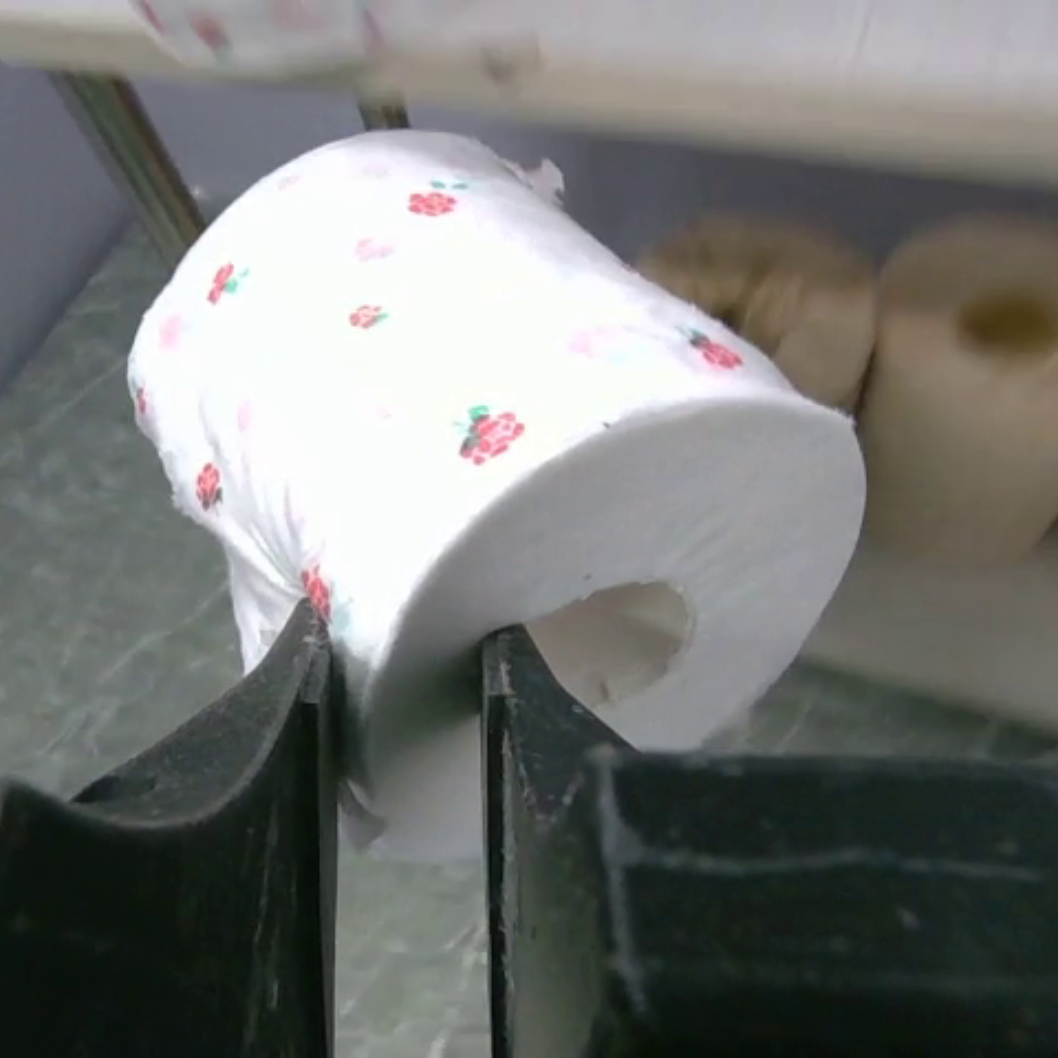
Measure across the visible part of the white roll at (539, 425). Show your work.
Physical size: about 9.8 cm
Endpoints: (236, 610), (710, 321)
Apparent size = sqrt((710 - 236)^2 + (610 - 321)^2) = 555 px
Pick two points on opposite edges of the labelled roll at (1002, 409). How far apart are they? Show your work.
Physical size: about 15.2 cm
Endpoints: (980, 564), (1031, 218)
Apparent size = sqrt((1031 - 980)^2 + (564 - 218)^2) = 350 px
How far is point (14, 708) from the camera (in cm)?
54.0
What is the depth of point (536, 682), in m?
0.106
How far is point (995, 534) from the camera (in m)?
0.382
